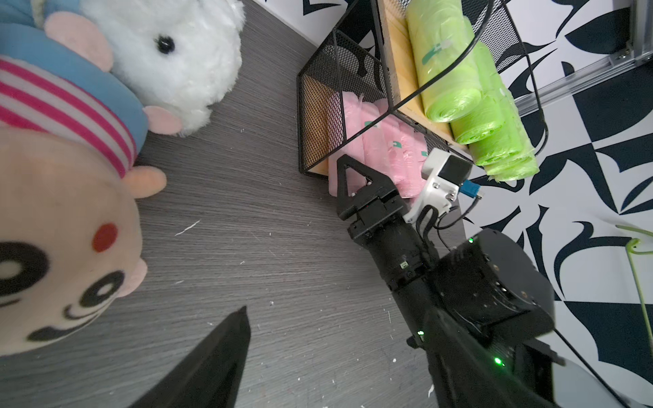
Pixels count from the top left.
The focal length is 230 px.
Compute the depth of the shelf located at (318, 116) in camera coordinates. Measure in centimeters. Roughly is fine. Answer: ~35 cm
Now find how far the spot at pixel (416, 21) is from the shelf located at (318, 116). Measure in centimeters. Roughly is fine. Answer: ~17 cm
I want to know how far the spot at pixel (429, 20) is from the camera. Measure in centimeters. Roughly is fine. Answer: ~24 cm
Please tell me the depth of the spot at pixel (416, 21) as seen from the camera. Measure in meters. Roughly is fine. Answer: ~0.25 m
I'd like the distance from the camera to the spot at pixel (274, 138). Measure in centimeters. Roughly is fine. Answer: ~31 cm
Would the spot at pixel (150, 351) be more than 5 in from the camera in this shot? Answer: yes
